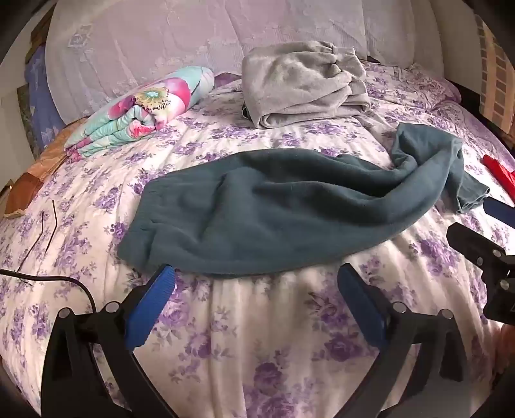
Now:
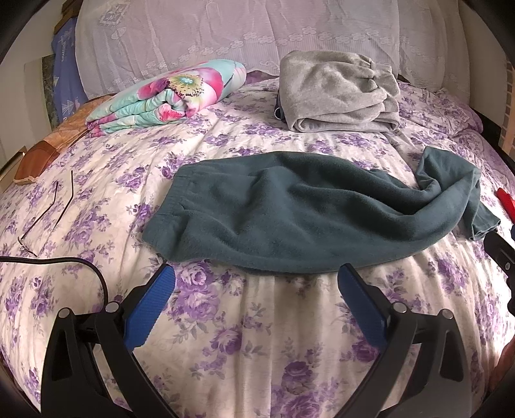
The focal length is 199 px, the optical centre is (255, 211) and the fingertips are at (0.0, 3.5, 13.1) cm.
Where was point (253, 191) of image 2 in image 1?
[216, 197]
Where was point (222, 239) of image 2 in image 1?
[186, 248]
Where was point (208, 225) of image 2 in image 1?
[172, 236]
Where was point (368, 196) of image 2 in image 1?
[333, 184]
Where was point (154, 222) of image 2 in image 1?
[126, 239]
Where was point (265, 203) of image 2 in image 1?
[225, 207]
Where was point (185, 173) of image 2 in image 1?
[152, 188]
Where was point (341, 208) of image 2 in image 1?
[306, 201]
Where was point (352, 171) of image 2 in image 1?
[315, 161]
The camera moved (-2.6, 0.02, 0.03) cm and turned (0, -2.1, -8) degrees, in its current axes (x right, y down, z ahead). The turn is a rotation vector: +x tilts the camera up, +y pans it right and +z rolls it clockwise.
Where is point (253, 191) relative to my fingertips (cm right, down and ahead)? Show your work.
Match in image 1: (216, 197)
Lens distortion: small
With the camera's turn undone = (216, 197) rotated by (0, 2.1, 8) degrees = (226, 192)
Parallax in x = 226 − 253 = -27 px
Pixels from centre = 226 − 255 = -29 px
Depth = (focal length × move right − pixels from centre × move ahead) / parallax = (199 × (-2.6) − (-29) × 0.03) / (-27) = (-517.4 − (-0.87)) / (-27) = -516.53 / (-27) = 19.1 cm
Right of the camera = (x − centre x) × depth / focal length = (253 − 255) × 19.1 / 199 = -0.2 cm
Down from the camera = (y − centre y) × depth / focal length = (191 − 211) × 19.1 / 199 = -1.9 cm
Offset = (right, down, depth) − fingertips = (-0.2, -1.9, 19.1) − (0.0, 3.5, 13.1) = (-0.2, -5.4, 6.0) cm
Between the fingers? no
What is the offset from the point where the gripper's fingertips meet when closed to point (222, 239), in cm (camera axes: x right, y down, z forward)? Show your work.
Match in image 1: (186, 248)
Lens distortion: too large to triangulate
Depth by eye ≈ 14.1 cm
Right of the camera = (x − centre x) × depth / focal length = (222 − 255) × 14.1 / 199 = -2.3 cm
Down from the camera = (y − centre y) × depth / focal length = (239 − 211) × 14.1 / 199 = 2.0 cm
Offset = (right, down, depth) − fingertips = (-2.3, 2.0, 14.1) − (0.0, 3.5, 13.1) = (-2.3, -1.5, 1.0) cm
Between the fingers? maybe
